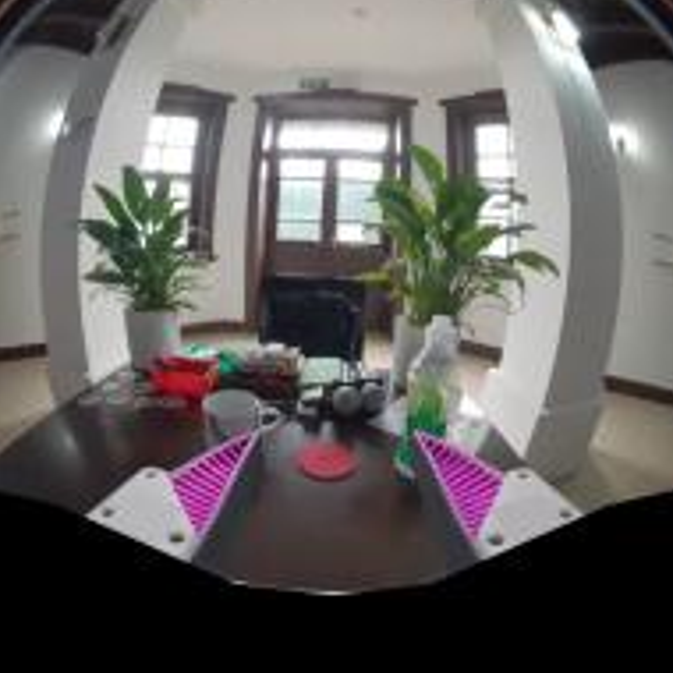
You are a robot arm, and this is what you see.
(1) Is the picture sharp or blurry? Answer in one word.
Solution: Blurry
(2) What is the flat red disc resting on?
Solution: The dark table
(3) Depth ordering question: point (317, 210) in front of point (373, 515) relative to the camera?
Solution: no
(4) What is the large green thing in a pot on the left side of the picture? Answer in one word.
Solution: Plant
(5) camera distance: point (200, 86) less than point (494, 501)?
Solution: no
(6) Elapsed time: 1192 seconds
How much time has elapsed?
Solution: 1192 seconds have elapsed.
(7) Kindly provide the distance between point (579, 334) and the dark round table @ (309, 529). A rough figure will do.
Solution: 1274 mm
(8) Compute the depth of the dark round table @ (309, 529) in camera coordinates. A rough figure will do.
Solution: 319 mm
